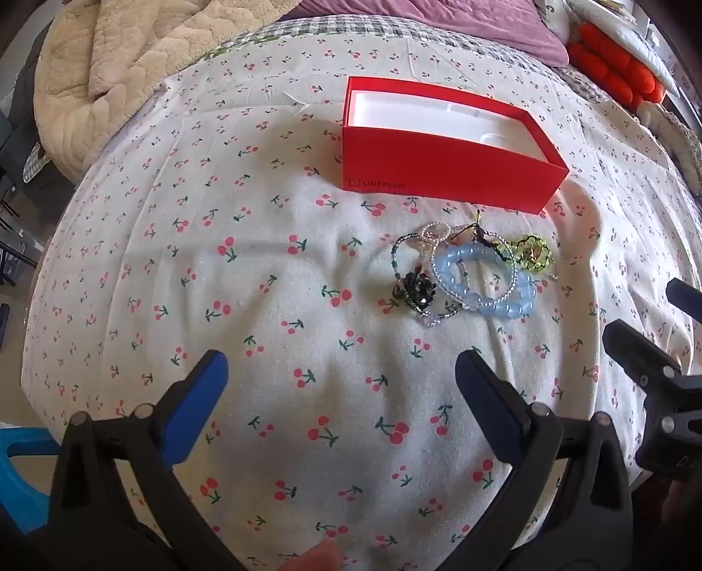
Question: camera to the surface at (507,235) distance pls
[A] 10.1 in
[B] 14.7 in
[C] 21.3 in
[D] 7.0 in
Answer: D

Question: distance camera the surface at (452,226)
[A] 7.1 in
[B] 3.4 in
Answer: A

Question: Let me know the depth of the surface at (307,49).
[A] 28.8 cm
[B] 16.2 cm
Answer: A

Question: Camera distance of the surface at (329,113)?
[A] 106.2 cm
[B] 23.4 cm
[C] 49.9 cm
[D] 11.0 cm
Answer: B

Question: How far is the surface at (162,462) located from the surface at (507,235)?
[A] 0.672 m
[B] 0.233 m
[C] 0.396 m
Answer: B

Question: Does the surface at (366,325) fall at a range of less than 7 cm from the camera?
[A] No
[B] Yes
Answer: A

